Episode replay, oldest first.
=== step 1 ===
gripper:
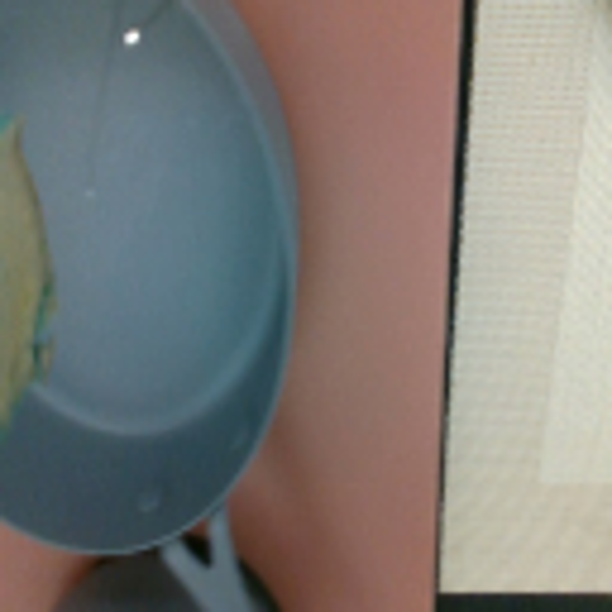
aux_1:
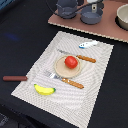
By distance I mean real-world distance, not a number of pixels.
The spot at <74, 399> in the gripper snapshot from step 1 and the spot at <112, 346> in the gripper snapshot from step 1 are 2 centimeters apart.
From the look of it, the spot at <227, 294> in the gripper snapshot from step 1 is 18 centimeters from the camera.
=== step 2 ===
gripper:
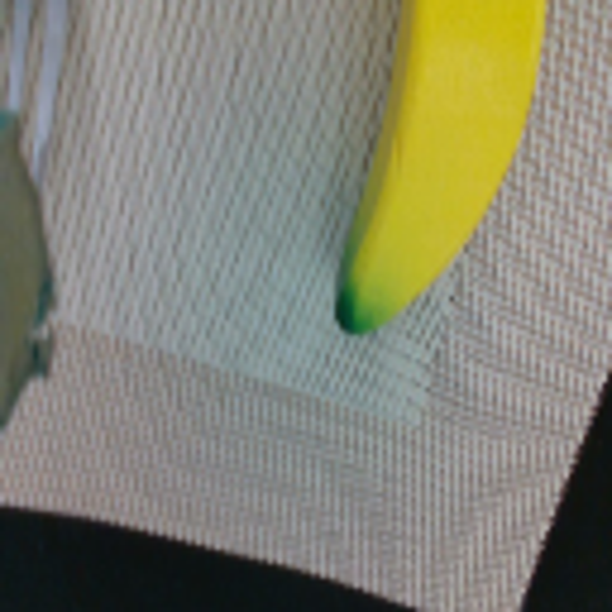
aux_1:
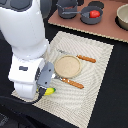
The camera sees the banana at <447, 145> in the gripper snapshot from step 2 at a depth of 9 centimeters.
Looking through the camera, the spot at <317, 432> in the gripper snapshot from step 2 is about 14 centimeters away.
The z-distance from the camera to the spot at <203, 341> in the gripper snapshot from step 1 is 19 centimeters.
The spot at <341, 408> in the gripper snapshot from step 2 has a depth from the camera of 14 centimeters.
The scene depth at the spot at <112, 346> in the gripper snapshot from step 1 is 19 centimeters.
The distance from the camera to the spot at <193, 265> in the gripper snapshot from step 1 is 18 centimeters.
